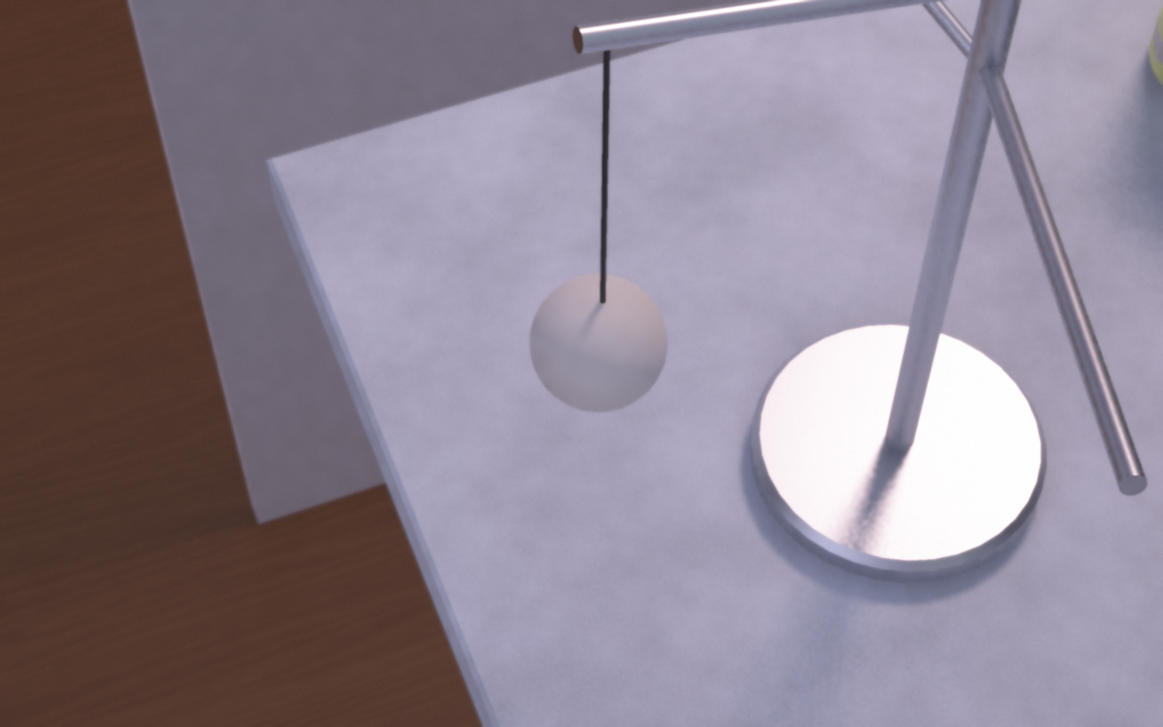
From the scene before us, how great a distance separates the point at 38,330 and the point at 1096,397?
1471 millimetres

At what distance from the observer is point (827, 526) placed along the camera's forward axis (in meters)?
0.75

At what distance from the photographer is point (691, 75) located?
88.9 centimetres

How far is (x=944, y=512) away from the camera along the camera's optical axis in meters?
0.75

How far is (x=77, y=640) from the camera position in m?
1.66

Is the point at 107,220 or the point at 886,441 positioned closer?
the point at 886,441

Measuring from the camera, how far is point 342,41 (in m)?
1.32

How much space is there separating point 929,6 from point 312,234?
0.32 meters

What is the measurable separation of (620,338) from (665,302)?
0.638 feet

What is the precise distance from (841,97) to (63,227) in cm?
117.2

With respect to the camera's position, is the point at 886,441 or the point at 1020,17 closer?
the point at 886,441

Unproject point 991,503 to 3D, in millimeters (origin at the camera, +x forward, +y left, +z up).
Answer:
(751, -147, -50)

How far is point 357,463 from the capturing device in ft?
5.60

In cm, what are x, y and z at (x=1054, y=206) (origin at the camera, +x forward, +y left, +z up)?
(84.8, -19.1, 6.3)

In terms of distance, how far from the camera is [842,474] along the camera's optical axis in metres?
0.76

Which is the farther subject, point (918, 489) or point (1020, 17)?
point (1020, 17)

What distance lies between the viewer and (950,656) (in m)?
0.73
